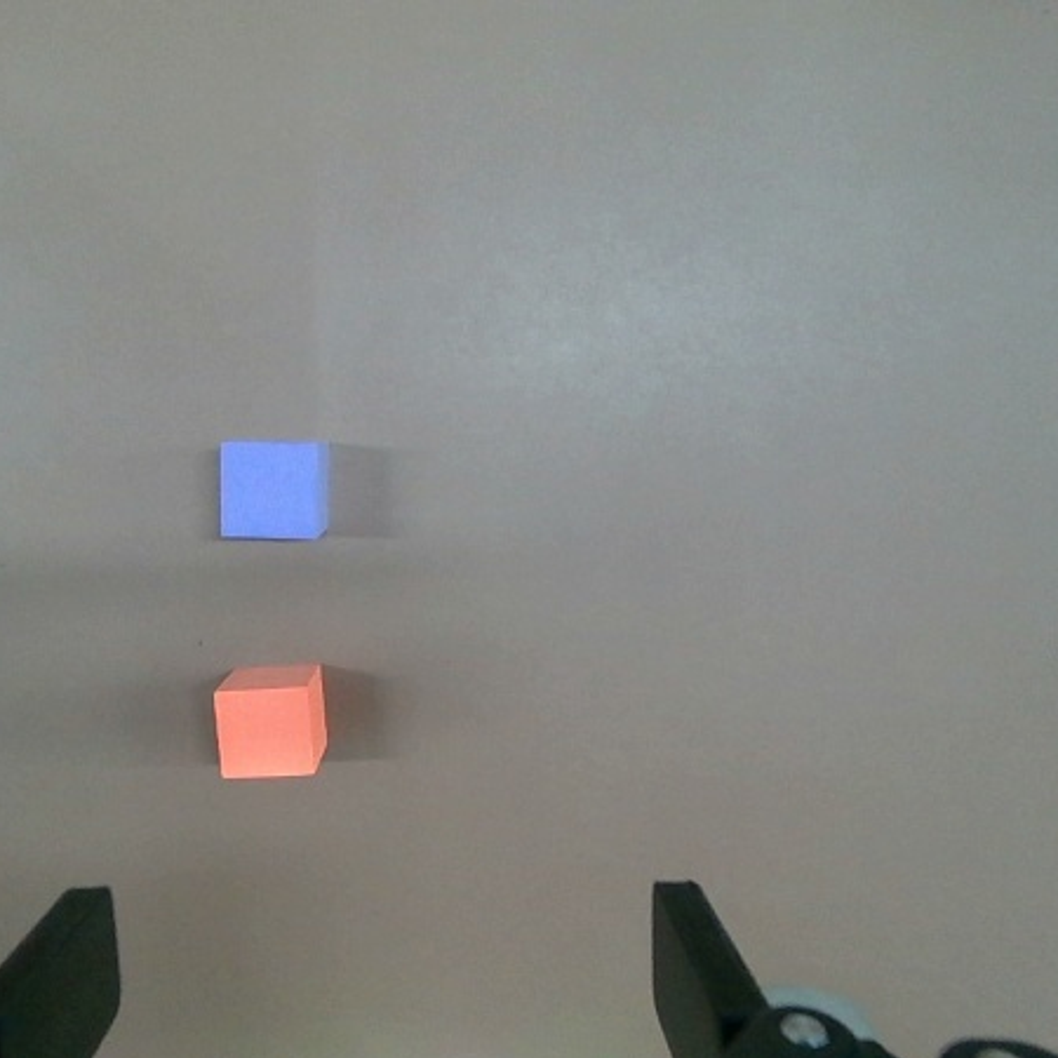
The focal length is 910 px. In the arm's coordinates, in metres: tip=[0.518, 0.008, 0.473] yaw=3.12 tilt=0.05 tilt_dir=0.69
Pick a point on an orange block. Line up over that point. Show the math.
Orange block: at (269, 706)
Spot straight below the gripper: (450, 551)
Error right in the picture: about -0.119 m
Error up in the picture: about -0.095 m
Picture right, in the arm's axes = (cos(yaw), sin(yaw)) = (cos(3.12), sin(3.12)) = (-1.000, 0.022)
Picture up, in the arm's axes = (-sin(yaw), cos(yaw)) = (-0.022, -1.000)
Move = error right * picture right + error up * picture up = -0.119 * (-1.000, 0.022) + (-0.095) * (-0.022, -1.000) = (0.121, 0.092) m
Target = tip + move = (0.518, 0.008) + (0.121, 0.092) = (0.639, 0.100) m
Length of the move = sqrt(0.121^2 + 0.092^2) = 0.152 m
Lined up already (within 0.02 m)? 0.152 >= 0.02, so no
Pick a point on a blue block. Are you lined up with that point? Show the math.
Blue block: at (276, 483)
Spot straight below the gripper: (450, 551)
Error right in the picture: about -0.106 m
Error up in the picture: about 0.053 m
Picture right, in the arm's axes = (cos(yaw), sin(yaw)) = (cos(3.12), sin(3.12)) = (-1.000, 0.022)
Picture up, in the arm's axes = (-sin(yaw), cos(yaw)) = (-0.022, -1.000)
Move = error right * picture right + error up * picture up = -0.106 * (-1.000, 0.022) + 0.053 * (-0.022, -1.000) = (0.105, -0.055) m
Target = tip + move = (0.518, 0.008) + (0.105, -0.055) = (0.623, -0.047) m
Length of the move = sqrt(0.105^2 + (-0.055)^2) = 0.119 m
Lined up (within 0.02 m)? 0.119 >= 0.02, so no
